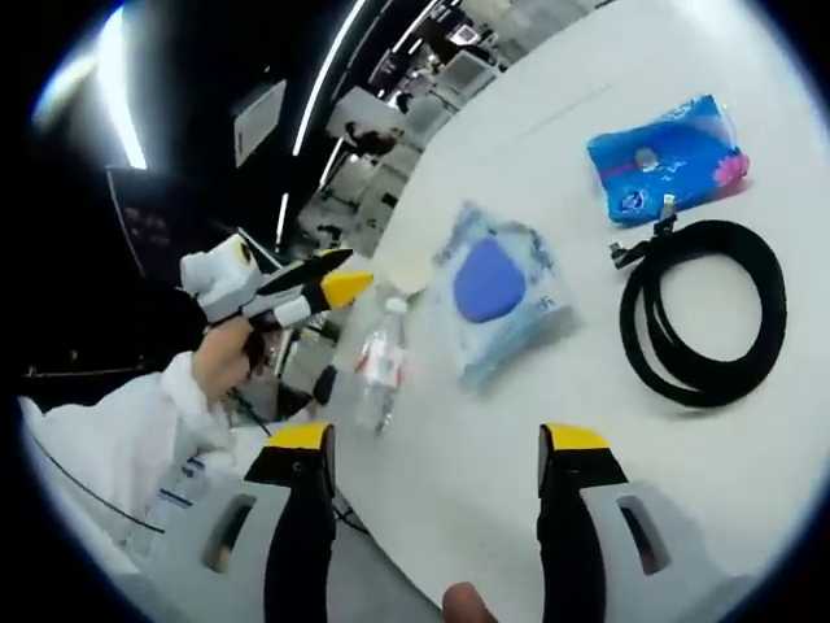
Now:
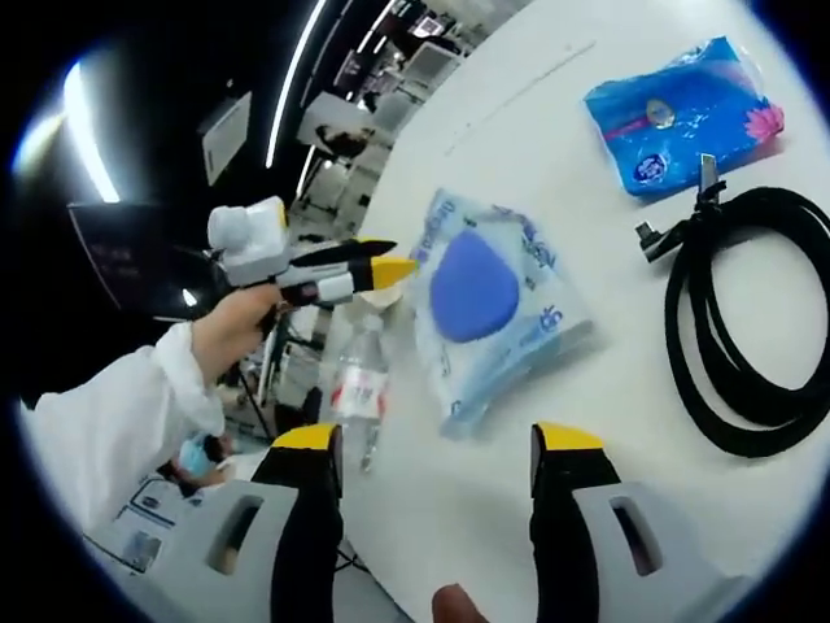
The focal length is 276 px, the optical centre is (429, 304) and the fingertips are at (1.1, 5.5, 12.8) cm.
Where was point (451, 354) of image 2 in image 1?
[467, 331]
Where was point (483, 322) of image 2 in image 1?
[494, 308]
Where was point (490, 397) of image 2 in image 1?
[495, 361]
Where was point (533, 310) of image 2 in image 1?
[533, 300]
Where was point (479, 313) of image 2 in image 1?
[492, 301]
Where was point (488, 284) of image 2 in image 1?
[501, 280]
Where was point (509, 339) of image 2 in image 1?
[512, 321]
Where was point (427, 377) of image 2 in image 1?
[446, 346]
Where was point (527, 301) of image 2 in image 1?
[529, 294]
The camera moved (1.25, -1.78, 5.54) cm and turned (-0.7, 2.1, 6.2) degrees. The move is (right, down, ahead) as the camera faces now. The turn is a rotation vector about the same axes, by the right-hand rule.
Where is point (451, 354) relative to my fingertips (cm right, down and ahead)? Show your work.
Match in image 1: (467, 331)
Lens distortion: small
With the camera's turn undone = (467, 331) rotated by (0.7, -2.1, -6.2) degrees = (459, 324)
Disparity in y = 324 - 354 = -30 px
Pixels from centre = 324 - 304 = 20 px
Depth = (focal length * move down - pixels from centre * move ahead) / disparity = (276 * (-1.78) - 20 * 5.54) / (-30) = (-491.28 - 110.8) / (-30) = -602.08 / (-30) = 20.1 cm
Right of the camera = (x - centre x) * depth / focal length = (451 - 429) * 20.1 / 276 = 1.6 cm
Down from the camera = (y - centre y) * depth / focal length = (354 - 304) * 20.1 / 276 = 3.6 cm
From the fingertips = (right, down, depth) - fingertips = (1.6, 3.6, 20.1) - (1.1, 5.5, 12.8) = (0.5, -1.9, 7.3) cm
Between the fingers? no
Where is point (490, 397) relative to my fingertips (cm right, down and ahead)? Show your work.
Match in image 1: (495, 361)
Lens distortion: too large to triangulate
Depth ~ 13.5 cm
Right of the camera ~ 3.1 cm
Down from the camera ~ 4.9 cm
From the fingertips = (right, down, depth) - fingertips = (3.1, 4.9, 13.5) - (1.1, 5.5, 12.8) = (2.0, -0.6, 0.7) cm
Between the fingers? maybe
